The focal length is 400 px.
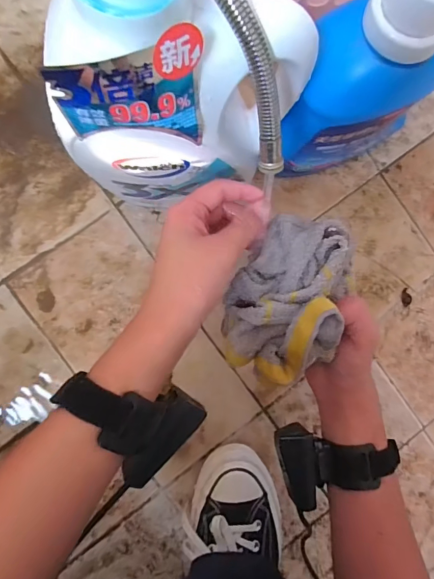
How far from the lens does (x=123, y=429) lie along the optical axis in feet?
0.83

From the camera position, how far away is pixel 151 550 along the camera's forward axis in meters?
0.48

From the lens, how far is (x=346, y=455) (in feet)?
1.14

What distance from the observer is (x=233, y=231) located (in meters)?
0.29

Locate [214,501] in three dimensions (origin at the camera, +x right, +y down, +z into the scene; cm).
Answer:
(-0.2, 22.8, 43.9)

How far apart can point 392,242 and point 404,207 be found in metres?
0.05

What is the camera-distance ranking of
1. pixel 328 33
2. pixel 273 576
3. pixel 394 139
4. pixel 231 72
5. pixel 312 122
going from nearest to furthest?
pixel 231 72 < pixel 328 33 < pixel 312 122 < pixel 273 576 < pixel 394 139

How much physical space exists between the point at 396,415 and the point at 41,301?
0.45 meters

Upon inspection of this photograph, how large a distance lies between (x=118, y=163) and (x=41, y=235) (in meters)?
0.21

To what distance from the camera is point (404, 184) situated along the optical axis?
1.642ft

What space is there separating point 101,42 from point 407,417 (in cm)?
51.4

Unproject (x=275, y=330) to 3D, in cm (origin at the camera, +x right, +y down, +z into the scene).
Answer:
(4.7, 3.2, 31.4)

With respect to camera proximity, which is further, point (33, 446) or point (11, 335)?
point (11, 335)

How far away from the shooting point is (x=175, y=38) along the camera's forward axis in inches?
7.53

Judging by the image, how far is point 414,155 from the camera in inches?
19.75

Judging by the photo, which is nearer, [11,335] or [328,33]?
[328,33]

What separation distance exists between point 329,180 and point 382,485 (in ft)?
1.12

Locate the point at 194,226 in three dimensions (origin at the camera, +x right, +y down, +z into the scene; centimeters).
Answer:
(-1.6, -4.6, 29.2)

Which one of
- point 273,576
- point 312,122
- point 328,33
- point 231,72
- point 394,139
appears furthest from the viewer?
point 394,139

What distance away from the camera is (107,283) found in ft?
1.55

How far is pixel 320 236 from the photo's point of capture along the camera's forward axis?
29.9cm

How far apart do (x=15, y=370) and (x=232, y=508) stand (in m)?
0.28

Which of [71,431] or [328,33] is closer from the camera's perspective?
[71,431]
